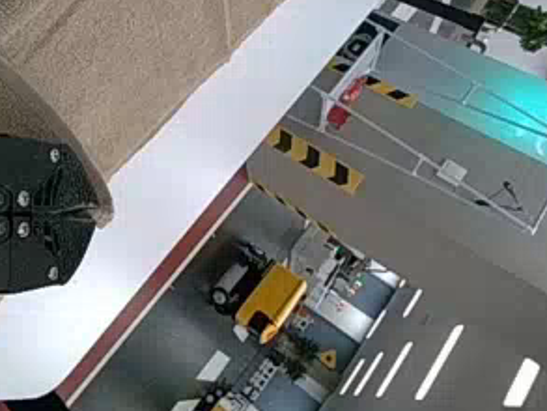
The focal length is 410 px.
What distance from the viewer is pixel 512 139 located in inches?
93.55

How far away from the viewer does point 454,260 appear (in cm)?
225.2

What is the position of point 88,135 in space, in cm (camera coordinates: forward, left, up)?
(33.9, 16.2, 6.1)

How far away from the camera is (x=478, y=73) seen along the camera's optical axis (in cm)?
256.6

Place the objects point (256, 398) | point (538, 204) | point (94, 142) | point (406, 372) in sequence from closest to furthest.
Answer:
point (94, 142)
point (538, 204)
point (406, 372)
point (256, 398)

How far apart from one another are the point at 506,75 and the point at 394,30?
0.707 m

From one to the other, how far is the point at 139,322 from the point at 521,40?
10.093 meters

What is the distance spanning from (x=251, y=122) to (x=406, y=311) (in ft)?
35.766

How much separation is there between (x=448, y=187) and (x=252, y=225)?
219.4 centimetres

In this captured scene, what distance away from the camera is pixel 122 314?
8.670 feet

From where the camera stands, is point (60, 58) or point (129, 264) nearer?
point (60, 58)

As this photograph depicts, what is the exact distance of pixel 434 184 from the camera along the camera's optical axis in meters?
2.124

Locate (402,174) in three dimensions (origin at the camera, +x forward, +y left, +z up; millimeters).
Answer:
(2263, -681, 165)

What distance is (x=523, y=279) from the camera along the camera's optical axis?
202.9 cm

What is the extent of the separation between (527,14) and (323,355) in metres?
9.276

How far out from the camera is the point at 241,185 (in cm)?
319.4

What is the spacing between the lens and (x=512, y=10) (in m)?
9.285

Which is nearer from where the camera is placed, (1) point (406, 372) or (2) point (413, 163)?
(2) point (413, 163)

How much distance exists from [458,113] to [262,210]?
2.109 metres

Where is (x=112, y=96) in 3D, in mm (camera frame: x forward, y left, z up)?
(337, 139, 94)

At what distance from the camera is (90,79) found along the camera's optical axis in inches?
12.11

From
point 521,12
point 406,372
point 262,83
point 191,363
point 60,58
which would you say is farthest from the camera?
point 521,12

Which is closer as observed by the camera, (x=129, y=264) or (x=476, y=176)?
(x=129, y=264)
